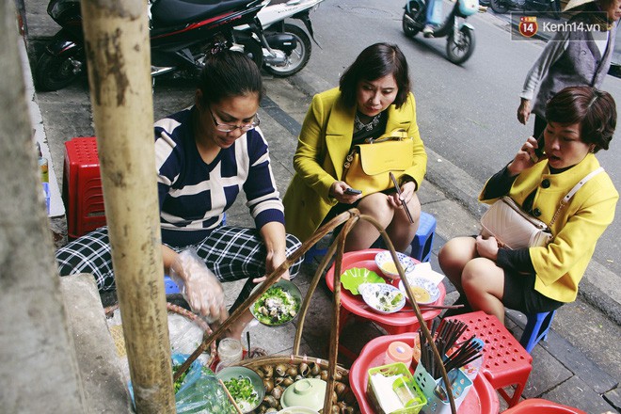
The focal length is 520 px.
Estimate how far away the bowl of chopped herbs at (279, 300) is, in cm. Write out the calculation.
Opposite edges: (259, 323), (296, 286)
Actual size ~ 22.8 cm
Apparent size = sqrt((296 - 259)**2 + (323 - 286)**2) = 52 px
Depth = focal length * actual size / apparent size = 520 * 22.8 / 52 = 228.0 cm
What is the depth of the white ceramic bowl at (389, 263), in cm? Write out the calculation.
Opposite edges: (374, 257), (415, 264)
Actual size ~ 21.0 cm
Apparent size = sqrt((415 - 374)**2 + (264 - 257)**2) = 42 px
Depth = focal length * actual size / apparent size = 520 * 21.0 / 42 = 260.0 cm
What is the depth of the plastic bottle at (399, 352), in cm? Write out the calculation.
Opposite edges: (386, 350), (412, 357)
Actual size ~ 10.7 cm
Apparent size = sqrt((412 - 386)**2 + (357 - 350)**2) = 27 px
Depth = focal length * actual size / apparent size = 520 * 10.7 / 27 = 206.1 cm
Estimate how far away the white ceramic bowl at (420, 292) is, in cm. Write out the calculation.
Opposite edges: (400, 280), (438, 298)
Actual size ~ 20.4 cm
Apparent size = sqrt((438 - 400)**2 + (298 - 280)**2) = 42 px
Depth = focal length * actual size / apparent size = 520 * 20.4 / 42 = 252.6 cm
